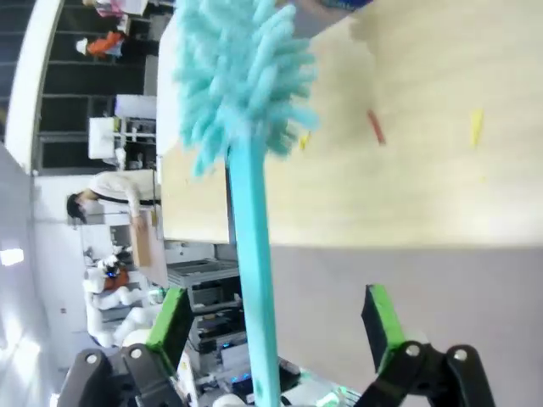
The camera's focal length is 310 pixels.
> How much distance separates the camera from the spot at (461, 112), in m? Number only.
0.162
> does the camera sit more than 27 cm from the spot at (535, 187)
no
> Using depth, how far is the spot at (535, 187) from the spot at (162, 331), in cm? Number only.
20.1
